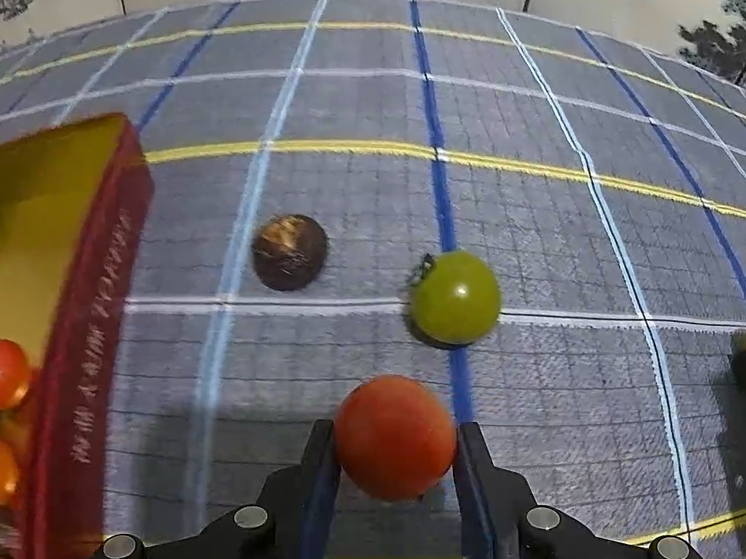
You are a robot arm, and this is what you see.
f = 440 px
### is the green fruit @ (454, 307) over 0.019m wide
yes

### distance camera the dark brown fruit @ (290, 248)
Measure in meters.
about 0.183m

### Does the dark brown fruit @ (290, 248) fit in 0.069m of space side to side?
yes

